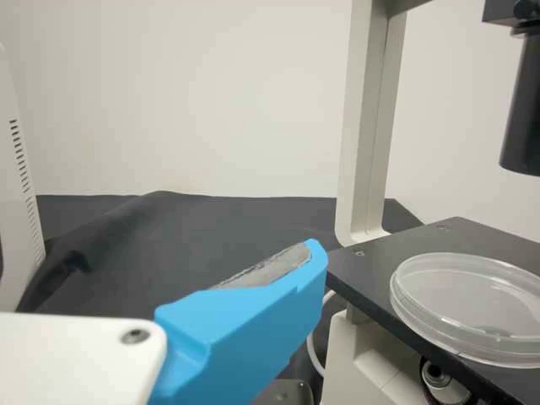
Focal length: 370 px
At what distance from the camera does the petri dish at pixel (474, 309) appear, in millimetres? 221 millimetres
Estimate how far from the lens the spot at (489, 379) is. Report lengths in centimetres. 16.9 centimetres
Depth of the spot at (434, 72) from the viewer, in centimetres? 88.3 centimetres
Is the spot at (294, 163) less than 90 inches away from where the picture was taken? Yes
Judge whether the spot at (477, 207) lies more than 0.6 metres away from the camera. Yes
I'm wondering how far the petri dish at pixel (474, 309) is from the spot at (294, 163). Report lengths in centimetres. 87.1 centimetres
